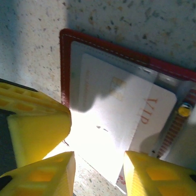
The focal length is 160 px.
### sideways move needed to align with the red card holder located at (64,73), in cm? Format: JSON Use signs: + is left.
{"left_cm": 2.4}

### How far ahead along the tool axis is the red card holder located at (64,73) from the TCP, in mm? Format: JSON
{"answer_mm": 40}

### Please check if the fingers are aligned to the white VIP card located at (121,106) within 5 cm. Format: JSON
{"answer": true}

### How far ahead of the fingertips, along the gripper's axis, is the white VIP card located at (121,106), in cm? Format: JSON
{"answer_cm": 0.8}

